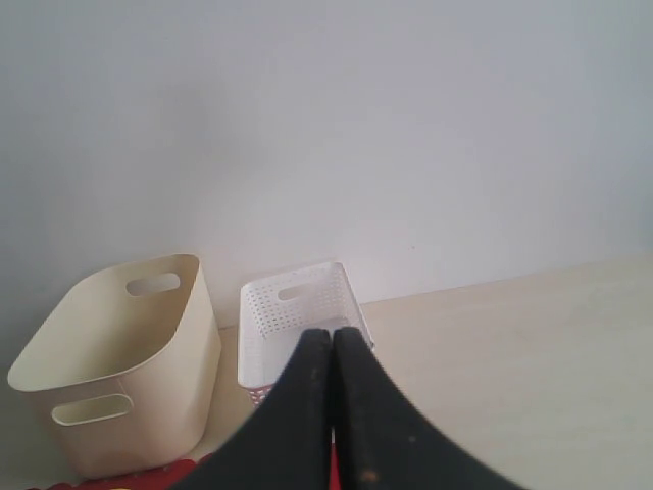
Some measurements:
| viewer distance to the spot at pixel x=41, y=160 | 64.0 cm |
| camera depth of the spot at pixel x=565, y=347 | 59.1 cm |
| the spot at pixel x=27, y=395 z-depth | 48.6 cm |
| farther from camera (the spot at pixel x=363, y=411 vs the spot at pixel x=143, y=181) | the spot at pixel x=143, y=181 |
